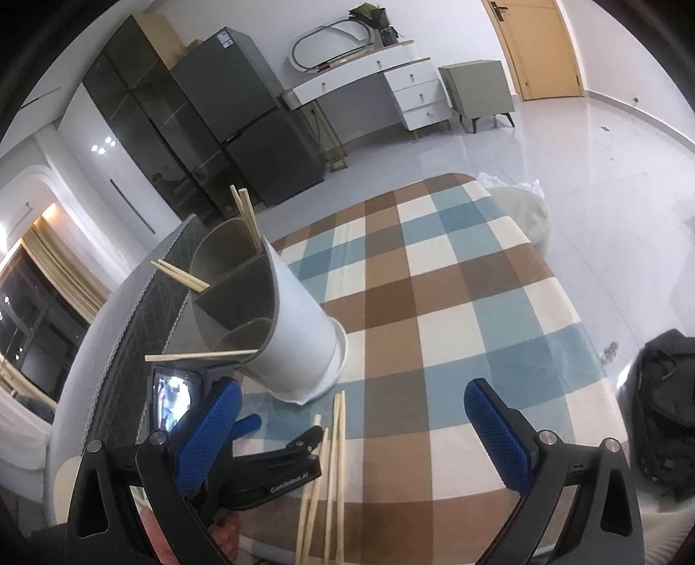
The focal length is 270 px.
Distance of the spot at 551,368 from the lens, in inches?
around 7.4 inches
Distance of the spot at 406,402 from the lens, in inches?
around 9.3 inches
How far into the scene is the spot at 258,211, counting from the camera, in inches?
around 78.0 inches
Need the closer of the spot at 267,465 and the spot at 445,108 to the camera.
the spot at 267,465
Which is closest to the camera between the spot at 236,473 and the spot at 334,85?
the spot at 236,473
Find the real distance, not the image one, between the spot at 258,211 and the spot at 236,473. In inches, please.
around 84.5 inches
